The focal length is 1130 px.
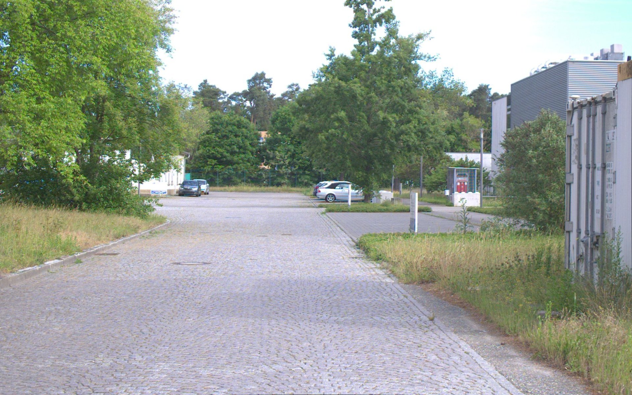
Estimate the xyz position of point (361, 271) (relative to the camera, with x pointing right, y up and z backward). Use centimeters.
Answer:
(80, -130, -1881)

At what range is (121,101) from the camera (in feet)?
116

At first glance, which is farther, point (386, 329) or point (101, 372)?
point (386, 329)

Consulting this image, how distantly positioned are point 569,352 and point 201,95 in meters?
28.0

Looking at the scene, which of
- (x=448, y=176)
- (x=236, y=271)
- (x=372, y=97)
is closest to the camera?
(x=236, y=271)

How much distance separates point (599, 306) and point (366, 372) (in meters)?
3.59

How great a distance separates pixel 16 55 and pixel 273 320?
1727 cm

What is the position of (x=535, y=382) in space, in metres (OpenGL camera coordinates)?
(1.65, -1.40, -8.40)

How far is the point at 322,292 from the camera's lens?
14873 millimetres

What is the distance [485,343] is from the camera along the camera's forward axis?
10.5 m

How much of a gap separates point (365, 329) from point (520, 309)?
167 centimetres

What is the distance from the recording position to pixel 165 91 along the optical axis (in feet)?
121

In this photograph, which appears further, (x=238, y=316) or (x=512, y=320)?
(x=238, y=316)

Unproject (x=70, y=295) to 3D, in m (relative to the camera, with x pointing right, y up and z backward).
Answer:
(-3.18, -1.33, -14.74)

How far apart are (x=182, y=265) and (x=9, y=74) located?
10.8 metres

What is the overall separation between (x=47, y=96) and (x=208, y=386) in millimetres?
21460

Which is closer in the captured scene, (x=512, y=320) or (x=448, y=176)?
(x=512, y=320)

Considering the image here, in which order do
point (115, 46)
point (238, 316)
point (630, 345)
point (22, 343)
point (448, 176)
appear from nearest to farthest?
1. point (630, 345)
2. point (22, 343)
3. point (238, 316)
4. point (115, 46)
5. point (448, 176)

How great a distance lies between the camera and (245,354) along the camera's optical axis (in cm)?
966

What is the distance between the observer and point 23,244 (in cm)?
2028

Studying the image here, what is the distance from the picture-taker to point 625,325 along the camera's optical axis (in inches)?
377

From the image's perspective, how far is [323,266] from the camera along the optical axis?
19947mm

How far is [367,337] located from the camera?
10762 mm
